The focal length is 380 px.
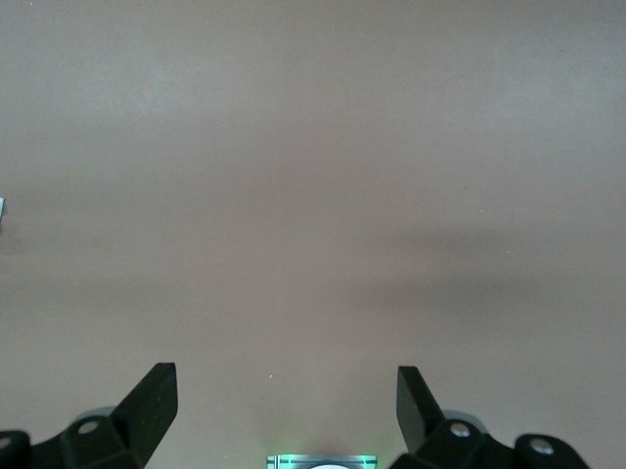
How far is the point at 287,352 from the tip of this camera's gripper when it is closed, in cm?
46.5

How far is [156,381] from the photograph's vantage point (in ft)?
0.43

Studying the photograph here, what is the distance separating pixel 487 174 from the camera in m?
0.55

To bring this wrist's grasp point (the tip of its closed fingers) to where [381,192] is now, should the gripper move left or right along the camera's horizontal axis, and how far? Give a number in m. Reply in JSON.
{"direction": "right", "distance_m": 0.108}

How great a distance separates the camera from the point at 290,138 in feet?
1.75

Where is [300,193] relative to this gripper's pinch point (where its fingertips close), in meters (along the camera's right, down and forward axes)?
(-0.011, -0.121, 0.389)

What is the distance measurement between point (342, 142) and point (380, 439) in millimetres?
504

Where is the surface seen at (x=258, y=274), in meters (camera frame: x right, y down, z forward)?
(-0.087, 0.058, 0.579)

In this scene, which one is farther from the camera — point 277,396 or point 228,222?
point 277,396

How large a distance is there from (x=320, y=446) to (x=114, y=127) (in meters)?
0.60

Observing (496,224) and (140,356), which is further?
(140,356)

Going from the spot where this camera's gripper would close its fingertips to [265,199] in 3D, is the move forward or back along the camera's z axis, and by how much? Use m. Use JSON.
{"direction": "forward", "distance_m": 0.389}

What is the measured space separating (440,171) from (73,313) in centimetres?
60.1

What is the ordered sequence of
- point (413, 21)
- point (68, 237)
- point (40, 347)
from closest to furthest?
point (413, 21), point (68, 237), point (40, 347)

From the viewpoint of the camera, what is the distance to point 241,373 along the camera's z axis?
0.62 meters

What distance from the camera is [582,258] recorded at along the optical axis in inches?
22.96

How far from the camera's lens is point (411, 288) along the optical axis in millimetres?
589

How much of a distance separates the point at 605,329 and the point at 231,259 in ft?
2.01

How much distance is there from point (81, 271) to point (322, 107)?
1.428 ft

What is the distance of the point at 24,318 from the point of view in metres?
0.59

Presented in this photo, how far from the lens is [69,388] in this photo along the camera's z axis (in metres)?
0.62

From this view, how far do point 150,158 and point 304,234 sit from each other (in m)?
0.25

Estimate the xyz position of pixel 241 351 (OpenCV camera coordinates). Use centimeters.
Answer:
(-11.9, 18.5, 60.7)

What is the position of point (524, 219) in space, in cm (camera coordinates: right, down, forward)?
(31.6, -2.5, 56.8)

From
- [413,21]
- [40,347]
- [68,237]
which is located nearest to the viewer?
[413,21]

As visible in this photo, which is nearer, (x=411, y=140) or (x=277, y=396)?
(x=411, y=140)

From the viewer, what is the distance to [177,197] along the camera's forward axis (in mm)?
550
